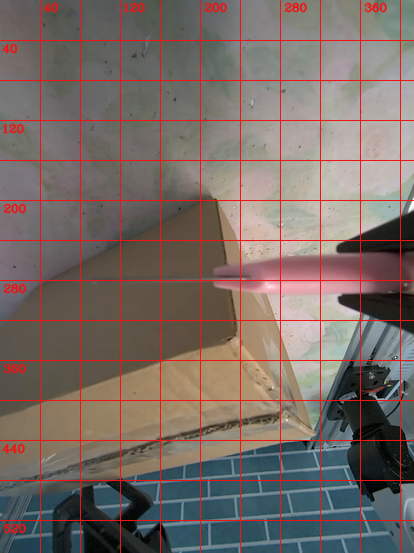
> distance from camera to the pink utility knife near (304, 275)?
6.6 centimetres
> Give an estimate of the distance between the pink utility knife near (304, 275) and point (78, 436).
16.2 centimetres
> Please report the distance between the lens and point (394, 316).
5.9 centimetres
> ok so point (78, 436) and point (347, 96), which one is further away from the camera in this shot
point (347, 96)
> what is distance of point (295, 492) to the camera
58.5 centimetres
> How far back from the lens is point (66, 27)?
16.1 centimetres
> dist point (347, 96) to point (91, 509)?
35.3 centimetres
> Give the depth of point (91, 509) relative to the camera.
16.2 centimetres
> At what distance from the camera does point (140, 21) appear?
15.9 centimetres
